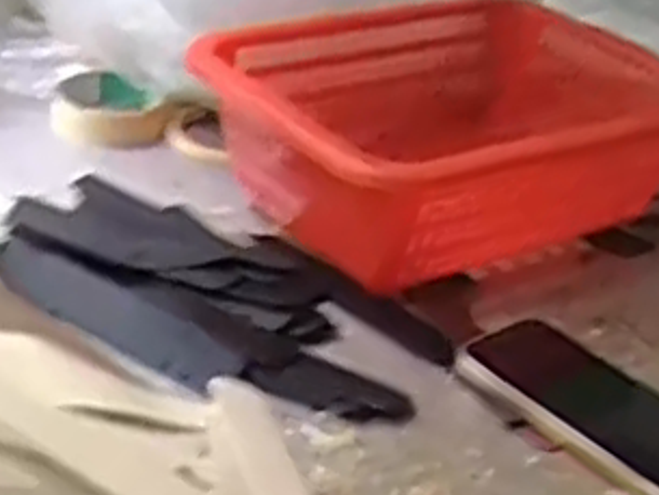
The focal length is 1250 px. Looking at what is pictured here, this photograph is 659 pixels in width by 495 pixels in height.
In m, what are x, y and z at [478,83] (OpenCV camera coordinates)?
(0.117, -0.129, 0.979)

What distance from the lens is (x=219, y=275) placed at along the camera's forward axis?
0.743 meters

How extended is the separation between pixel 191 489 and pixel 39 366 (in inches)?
4.47

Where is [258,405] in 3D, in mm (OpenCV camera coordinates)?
(-37, 82, 649)

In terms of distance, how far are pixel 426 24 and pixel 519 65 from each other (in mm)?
105

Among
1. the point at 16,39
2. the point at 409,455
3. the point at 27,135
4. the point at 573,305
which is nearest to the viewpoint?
the point at 409,455

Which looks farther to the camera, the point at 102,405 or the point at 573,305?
the point at 573,305

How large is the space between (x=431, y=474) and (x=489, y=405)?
0.073m

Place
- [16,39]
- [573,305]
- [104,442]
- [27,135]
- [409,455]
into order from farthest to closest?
[16,39], [27,135], [573,305], [409,455], [104,442]

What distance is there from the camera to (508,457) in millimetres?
638

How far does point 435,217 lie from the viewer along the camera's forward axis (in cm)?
71.2

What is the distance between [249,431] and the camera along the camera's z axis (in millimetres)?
623

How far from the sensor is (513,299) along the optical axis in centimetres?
77.7

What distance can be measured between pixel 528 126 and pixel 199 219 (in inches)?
11.30

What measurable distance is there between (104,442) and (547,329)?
0.278 metres

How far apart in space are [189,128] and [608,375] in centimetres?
38.7

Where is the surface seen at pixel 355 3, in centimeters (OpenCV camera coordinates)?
(1.8, -16.7, 86.2)

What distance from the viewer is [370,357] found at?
0.710m

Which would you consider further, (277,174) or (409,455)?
(277,174)

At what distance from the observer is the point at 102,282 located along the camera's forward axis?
0.715 m

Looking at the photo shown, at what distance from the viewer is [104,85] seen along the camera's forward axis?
0.971m

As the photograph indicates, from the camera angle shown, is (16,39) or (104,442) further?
(16,39)

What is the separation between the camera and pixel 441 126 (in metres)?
0.972
